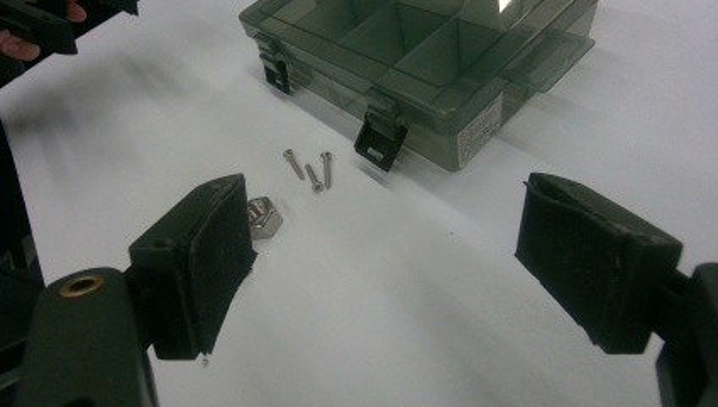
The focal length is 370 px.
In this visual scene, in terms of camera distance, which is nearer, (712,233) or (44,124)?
(712,233)

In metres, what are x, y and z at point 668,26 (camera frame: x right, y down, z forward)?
(0.179, -0.102, 0.212)

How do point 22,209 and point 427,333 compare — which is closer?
point 427,333

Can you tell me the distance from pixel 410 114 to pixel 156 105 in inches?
9.94

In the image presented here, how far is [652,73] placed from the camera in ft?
0.65

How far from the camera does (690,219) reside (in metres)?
0.15

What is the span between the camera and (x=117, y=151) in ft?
0.98

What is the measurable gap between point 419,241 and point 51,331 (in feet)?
0.47

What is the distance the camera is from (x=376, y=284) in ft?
0.56

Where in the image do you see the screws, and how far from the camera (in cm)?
[310, 170], 22.1 cm

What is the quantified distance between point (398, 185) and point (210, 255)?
0.13 metres

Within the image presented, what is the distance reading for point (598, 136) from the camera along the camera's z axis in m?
0.18

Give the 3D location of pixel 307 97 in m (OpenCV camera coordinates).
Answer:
(-0.037, -0.077, 0.267)

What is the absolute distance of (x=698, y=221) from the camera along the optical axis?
148 millimetres

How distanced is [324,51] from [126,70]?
287 millimetres

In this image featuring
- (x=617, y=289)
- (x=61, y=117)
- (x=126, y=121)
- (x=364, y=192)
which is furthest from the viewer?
(x=61, y=117)

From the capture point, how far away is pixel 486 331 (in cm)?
14.5

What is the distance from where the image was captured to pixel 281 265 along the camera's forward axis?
19.0cm
